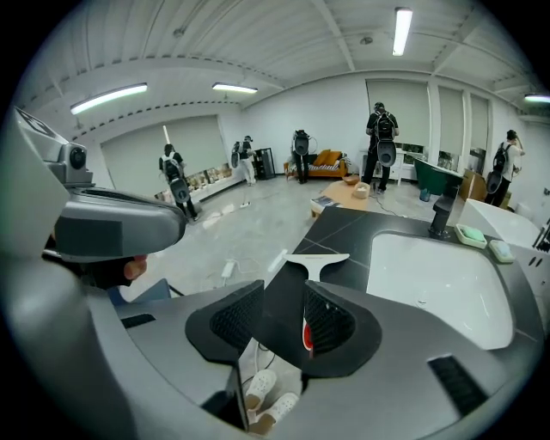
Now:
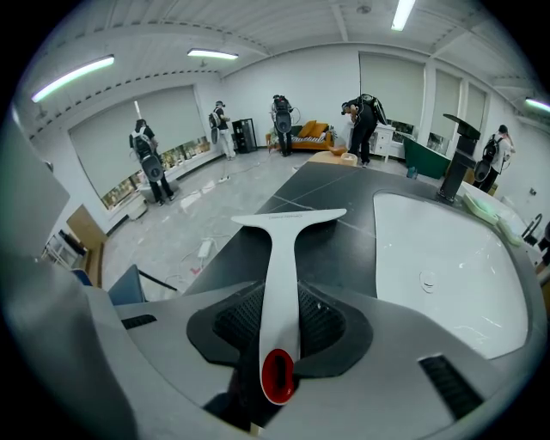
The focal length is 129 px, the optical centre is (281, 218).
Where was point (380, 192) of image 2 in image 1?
[379, 233]
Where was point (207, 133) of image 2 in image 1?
[229, 160]
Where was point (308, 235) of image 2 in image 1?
[327, 269]
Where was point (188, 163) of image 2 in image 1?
[211, 187]
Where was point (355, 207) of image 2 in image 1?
[358, 247]
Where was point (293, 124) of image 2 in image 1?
[310, 152]
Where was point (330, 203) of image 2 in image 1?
[341, 245]
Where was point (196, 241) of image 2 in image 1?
[219, 261]
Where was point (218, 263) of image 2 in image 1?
[276, 282]
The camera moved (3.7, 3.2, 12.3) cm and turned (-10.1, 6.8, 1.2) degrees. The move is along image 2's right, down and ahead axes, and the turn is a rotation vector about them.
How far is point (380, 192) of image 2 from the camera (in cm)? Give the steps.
Same point in image 1: (379, 233)
Lens distortion: too large to triangulate
Depth ≈ 21.7 cm
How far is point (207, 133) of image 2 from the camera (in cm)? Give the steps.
Same point in image 1: (229, 160)
Lens distortion: too large to triangulate
Depth ≈ 331.5 cm
